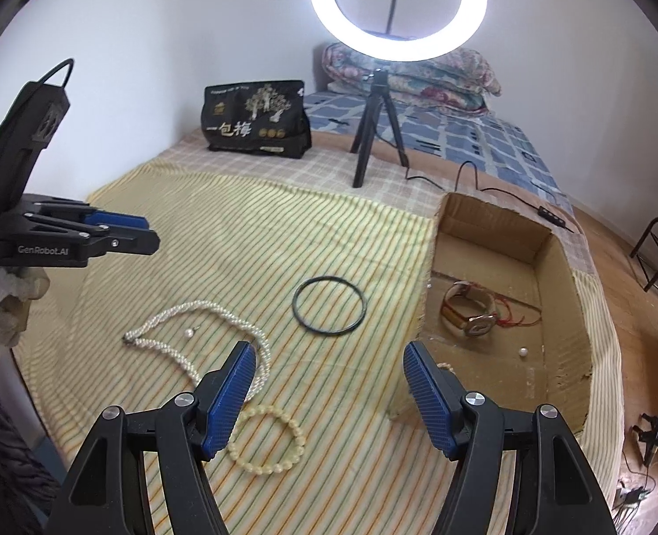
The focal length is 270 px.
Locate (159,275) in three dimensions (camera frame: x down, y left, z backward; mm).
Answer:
(8, 200, -277)

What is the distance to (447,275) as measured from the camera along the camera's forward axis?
281 mm

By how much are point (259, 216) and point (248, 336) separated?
0.584ft

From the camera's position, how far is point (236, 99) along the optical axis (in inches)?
17.50

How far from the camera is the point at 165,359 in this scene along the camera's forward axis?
0.694 feet

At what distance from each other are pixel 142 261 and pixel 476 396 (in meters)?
0.366

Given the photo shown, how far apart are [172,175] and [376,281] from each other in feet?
1.398

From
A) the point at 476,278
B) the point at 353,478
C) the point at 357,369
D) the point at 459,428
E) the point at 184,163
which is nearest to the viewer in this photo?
the point at 459,428

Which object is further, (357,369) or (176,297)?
(176,297)

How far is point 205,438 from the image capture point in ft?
0.195

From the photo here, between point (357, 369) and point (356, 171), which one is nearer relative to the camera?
point (357, 369)

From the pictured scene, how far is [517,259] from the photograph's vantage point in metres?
0.302

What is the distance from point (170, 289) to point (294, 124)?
35.2 cm

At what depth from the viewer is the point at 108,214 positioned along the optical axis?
0.159 meters

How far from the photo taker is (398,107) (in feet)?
2.909

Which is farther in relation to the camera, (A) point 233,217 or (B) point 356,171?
(B) point 356,171

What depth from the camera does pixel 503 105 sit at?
1087mm

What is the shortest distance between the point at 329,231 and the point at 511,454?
1.032ft

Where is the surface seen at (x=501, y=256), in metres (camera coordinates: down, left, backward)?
(-0.016, -0.226, -0.306)

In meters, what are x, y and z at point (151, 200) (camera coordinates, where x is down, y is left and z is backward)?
(-0.116, 0.301, -0.381)

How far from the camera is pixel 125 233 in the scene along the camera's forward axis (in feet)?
0.484

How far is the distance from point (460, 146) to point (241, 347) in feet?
2.589

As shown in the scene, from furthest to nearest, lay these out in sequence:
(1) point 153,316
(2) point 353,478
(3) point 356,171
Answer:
(3) point 356,171 > (1) point 153,316 > (2) point 353,478
